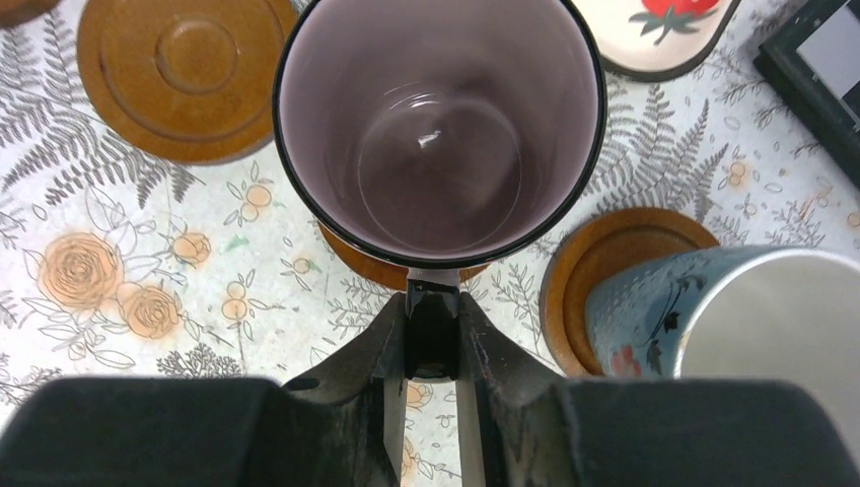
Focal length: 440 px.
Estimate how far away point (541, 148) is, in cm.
14.3
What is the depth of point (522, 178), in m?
0.152
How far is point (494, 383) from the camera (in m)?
0.074
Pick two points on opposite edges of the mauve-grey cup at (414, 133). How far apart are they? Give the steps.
Real span ≈ 8.5 cm
Edge pixels: (275, 133), (601, 133)
Span in the image = 601 - 275 = 326 px
